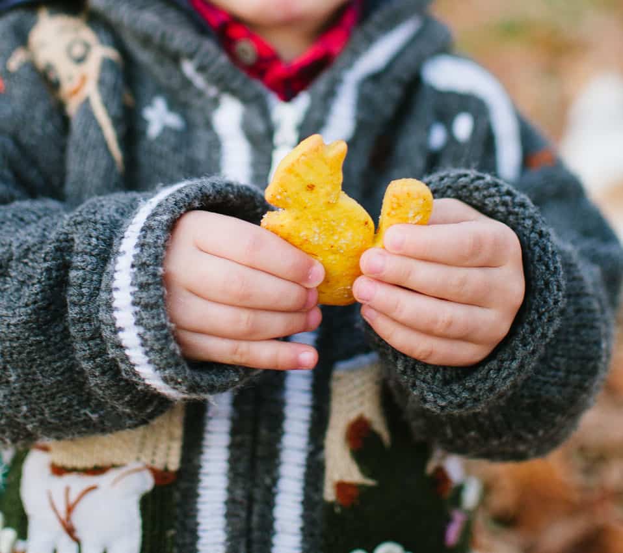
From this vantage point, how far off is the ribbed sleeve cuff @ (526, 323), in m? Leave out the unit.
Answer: 0.334
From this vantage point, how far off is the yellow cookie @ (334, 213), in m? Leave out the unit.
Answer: 0.310
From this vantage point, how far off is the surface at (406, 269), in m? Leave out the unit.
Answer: 0.311
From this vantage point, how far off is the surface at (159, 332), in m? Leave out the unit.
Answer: 0.305
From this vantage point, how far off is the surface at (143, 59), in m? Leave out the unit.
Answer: 0.420
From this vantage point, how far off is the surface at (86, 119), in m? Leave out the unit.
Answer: 0.403
